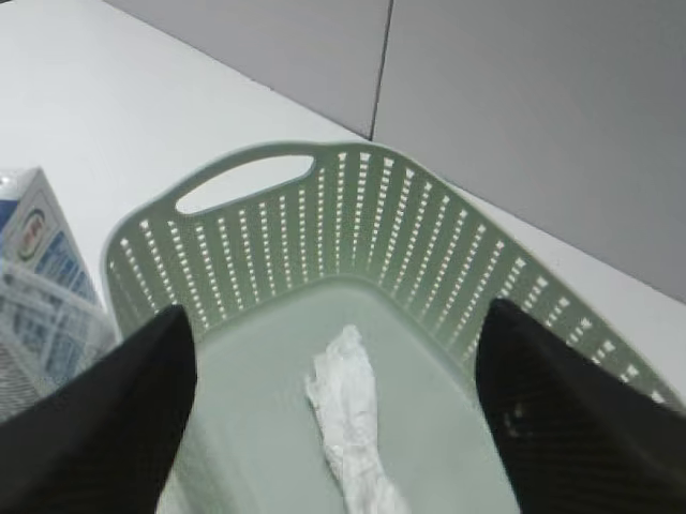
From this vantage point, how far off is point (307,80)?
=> 39.3 cm
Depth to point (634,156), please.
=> 28.1 cm
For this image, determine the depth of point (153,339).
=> 10.0 cm
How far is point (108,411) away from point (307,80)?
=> 34.4 cm
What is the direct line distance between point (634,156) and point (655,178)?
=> 1.6 cm
